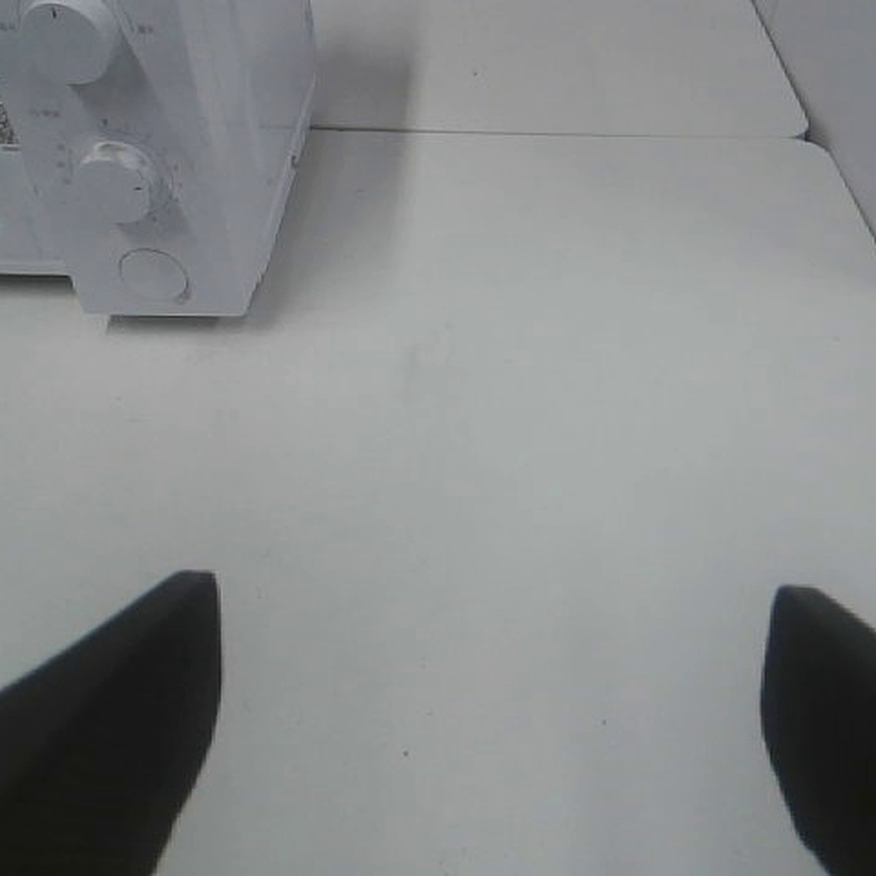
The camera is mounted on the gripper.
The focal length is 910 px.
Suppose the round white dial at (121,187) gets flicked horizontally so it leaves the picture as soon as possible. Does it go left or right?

left

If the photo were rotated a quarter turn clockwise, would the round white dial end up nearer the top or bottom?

top

